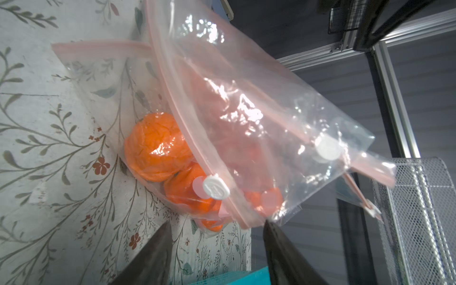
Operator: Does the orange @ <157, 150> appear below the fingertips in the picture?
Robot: no
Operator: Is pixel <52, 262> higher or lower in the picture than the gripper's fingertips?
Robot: lower
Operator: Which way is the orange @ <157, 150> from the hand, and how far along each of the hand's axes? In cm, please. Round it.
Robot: 6 left; 1 up; 6 forward
